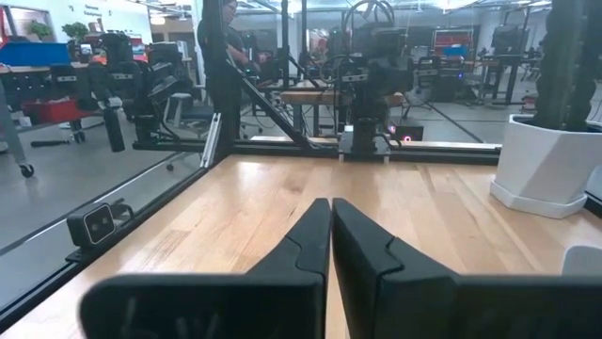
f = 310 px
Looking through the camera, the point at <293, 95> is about 210.7 centimetres away.
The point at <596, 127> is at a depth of 45.7 centimetres.
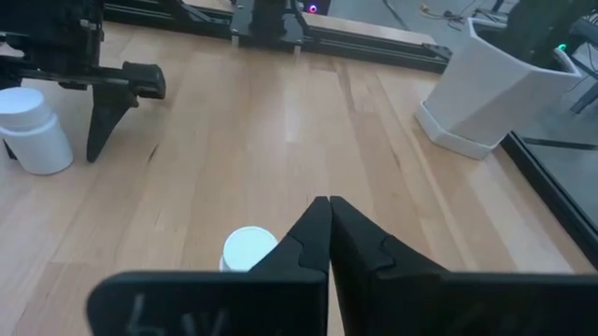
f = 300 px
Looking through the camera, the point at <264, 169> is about 33.5 centimetres away.
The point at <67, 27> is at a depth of 24.5 centimetres.
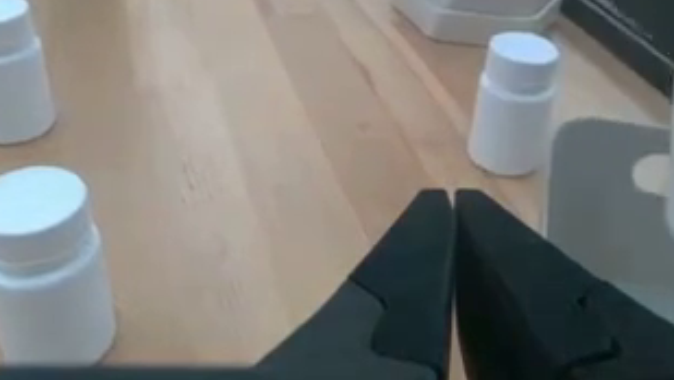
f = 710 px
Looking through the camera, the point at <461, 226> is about 9.1 centimetres away.
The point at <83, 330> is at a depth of 26.8 centimetres.
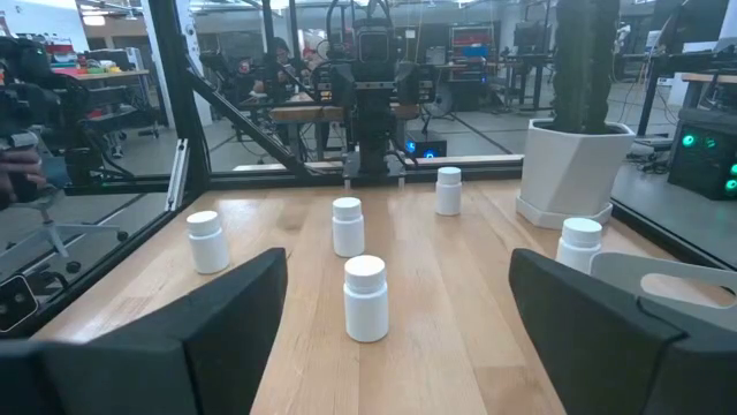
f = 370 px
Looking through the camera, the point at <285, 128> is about 213.3 centimetres away.
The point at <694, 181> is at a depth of 303.0 centimetres.
